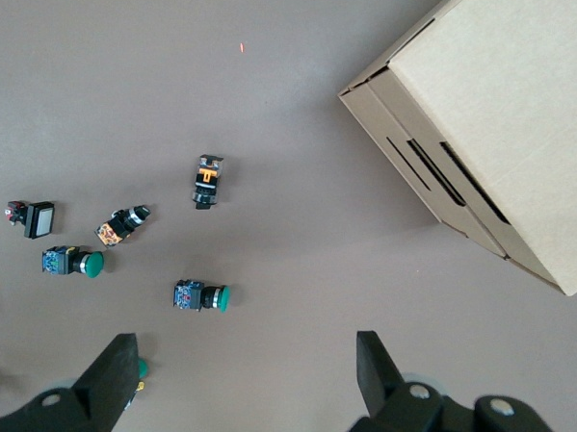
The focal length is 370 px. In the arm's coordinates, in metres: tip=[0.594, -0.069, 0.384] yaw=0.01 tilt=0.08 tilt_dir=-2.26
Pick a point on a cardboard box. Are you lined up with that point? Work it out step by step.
Cardboard box: pixel (482, 114)
Spot straight below the gripper: (276, 195)
Gap right in the image: about 0.162 m
Gap up in the image: about 0.100 m
Image right, in the arm's axes = (cos(yaw), sin(yaw)) = (cos(0.01), sin(0.01)) = (1.000, 0.010)
Image up, in the arm's axes = (-sin(yaw), cos(yaw)) = (-0.010, 1.000)
Move = gap right * image right + gap up * image up = 0.162 * (1.000, 0.010) + 0.100 * (-0.010, 1.000) = (0.161, 0.102) m
Goal = tip + move = (0.594, -0.069) + (0.161, 0.102) = (0.755, 0.033) m
Length of the move = sqrt(0.161^2 + 0.102^2) = 0.191 m
Lined up (within 0.02 m)? 0.191 >= 0.02, so no
